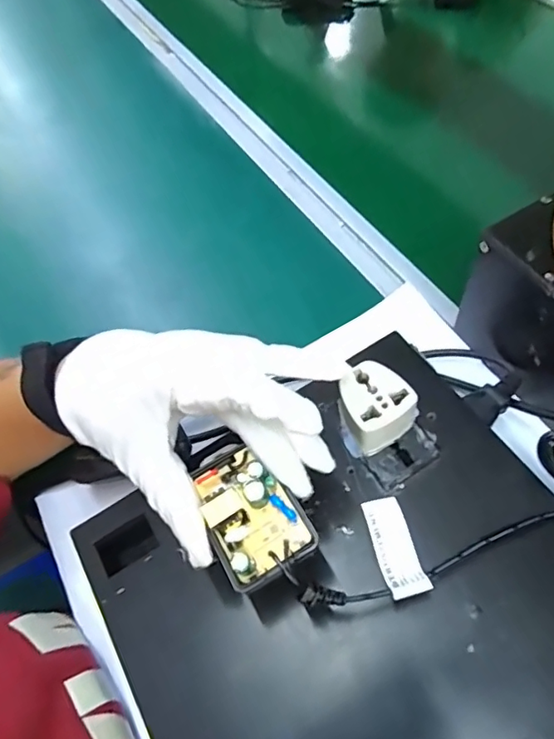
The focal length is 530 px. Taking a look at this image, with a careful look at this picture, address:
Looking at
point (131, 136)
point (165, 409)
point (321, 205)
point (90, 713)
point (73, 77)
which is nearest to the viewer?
point (165, 409)

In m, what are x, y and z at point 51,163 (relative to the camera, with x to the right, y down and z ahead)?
(-0.266, -0.243, 0.638)

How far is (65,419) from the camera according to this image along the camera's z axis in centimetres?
26.4

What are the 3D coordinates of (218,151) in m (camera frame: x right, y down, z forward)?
(-0.061, -0.229, 0.558)

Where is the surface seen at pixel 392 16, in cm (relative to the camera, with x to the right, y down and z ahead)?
(16.0, -48.7, 71.8)

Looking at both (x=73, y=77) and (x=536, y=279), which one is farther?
(x=73, y=77)

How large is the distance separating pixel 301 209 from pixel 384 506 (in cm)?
33.4

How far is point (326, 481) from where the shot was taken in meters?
0.296

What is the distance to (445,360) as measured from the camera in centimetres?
37.6

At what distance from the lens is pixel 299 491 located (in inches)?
9.42

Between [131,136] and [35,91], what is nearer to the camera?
[131,136]

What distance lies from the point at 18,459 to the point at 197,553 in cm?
17.5

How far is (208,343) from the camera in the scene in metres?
0.261

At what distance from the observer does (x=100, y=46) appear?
26.97 inches

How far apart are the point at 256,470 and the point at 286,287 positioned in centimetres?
32.8

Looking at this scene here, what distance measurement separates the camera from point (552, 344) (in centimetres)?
31.8

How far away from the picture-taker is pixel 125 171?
23.23 inches

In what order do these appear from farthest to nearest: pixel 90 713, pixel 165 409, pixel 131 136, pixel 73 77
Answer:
pixel 73 77
pixel 131 136
pixel 90 713
pixel 165 409

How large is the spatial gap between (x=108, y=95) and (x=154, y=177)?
0.496ft

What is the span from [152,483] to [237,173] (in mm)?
392

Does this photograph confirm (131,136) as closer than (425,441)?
No

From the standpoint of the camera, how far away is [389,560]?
9.71 inches
